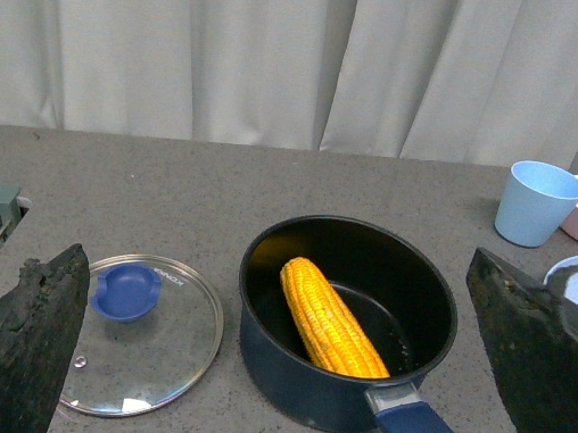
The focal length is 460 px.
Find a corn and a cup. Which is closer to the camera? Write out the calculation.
Corn: pixel (340, 348), depth: about 33.9 cm
Cup: pixel (543, 193), depth: about 49.8 cm
Depths: 33.9 < 49.8
Closer: corn
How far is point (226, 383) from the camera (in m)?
0.376
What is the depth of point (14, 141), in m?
0.683
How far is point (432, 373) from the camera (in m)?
0.398
